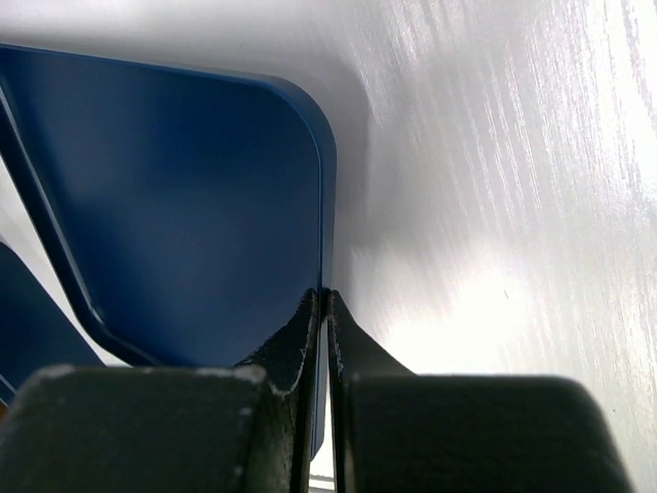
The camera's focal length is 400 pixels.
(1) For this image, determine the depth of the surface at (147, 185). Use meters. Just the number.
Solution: 0.184
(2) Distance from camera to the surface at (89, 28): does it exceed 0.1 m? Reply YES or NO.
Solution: YES
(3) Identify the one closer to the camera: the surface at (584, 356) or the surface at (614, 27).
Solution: surface at (614, 27)
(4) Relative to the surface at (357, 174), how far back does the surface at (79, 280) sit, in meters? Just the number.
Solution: 0.107
